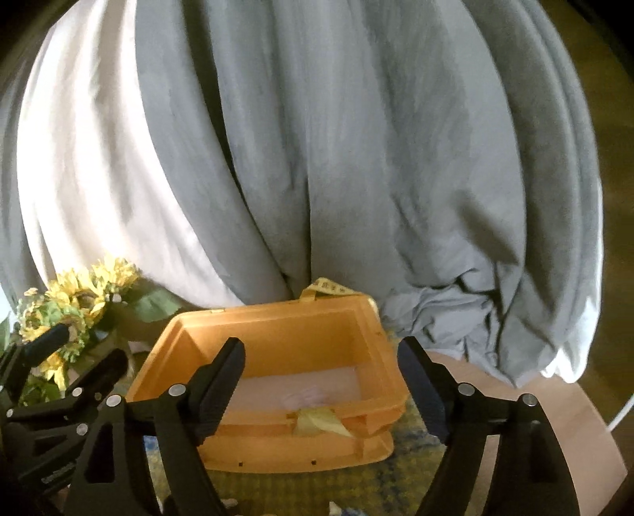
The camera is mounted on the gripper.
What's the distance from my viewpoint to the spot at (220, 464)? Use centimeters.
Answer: Looks like 22 cm.
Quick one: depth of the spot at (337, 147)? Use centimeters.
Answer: It's about 26 cm away.
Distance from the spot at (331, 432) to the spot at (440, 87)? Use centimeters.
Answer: roughly 37 cm
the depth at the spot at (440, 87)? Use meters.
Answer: I'd say 0.20 m.
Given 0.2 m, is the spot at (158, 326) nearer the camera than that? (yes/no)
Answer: No
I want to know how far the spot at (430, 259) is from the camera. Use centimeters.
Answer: The depth is 38 cm.
